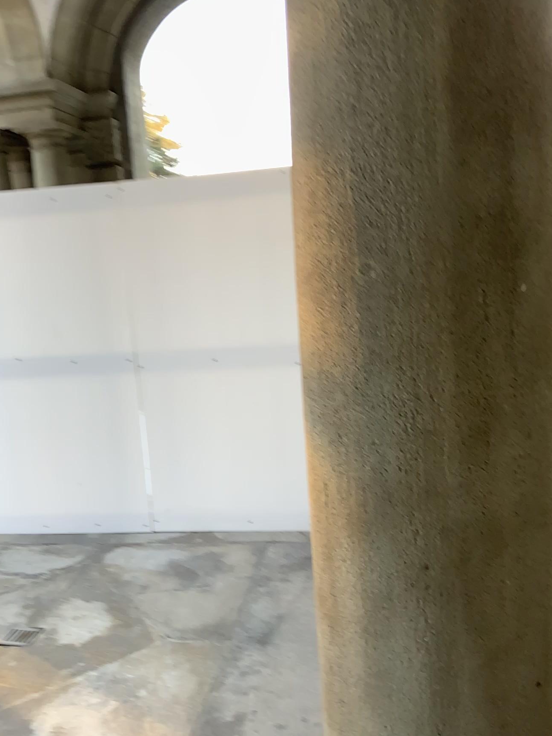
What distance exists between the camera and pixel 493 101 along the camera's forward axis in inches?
34.1

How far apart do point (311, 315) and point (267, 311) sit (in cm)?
288

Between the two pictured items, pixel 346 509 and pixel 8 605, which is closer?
pixel 346 509

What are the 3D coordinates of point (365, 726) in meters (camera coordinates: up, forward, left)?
(-0.56, 1.06, -0.14)

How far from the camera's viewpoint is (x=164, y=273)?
3907 millimetres

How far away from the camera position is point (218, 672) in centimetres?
268

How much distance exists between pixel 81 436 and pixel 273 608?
1700 mm

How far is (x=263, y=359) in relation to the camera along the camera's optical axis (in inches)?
154

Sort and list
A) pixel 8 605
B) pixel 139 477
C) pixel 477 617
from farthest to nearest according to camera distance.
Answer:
pixel 139 477 > pixel 8 605 > pixel 477 617

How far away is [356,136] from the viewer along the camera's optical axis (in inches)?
35.1

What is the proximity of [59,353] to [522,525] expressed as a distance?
355cm

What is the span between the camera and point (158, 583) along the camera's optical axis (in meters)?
3.46

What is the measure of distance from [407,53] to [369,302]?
316mm

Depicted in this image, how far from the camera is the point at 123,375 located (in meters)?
4.05

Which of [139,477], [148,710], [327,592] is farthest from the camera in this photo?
[139,477]

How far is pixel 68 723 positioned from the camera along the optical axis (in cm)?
245

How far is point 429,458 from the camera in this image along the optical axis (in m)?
0.93

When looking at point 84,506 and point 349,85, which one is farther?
point 84,506

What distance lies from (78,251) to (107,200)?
0.35 metres

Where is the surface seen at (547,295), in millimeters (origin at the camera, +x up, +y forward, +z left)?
(100, 943, -377)

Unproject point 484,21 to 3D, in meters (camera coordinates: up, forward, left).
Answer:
(0.43, 0.85, -0.26)

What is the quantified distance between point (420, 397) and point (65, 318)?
11.4 ft

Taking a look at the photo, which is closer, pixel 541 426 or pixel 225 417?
pixel 541 426
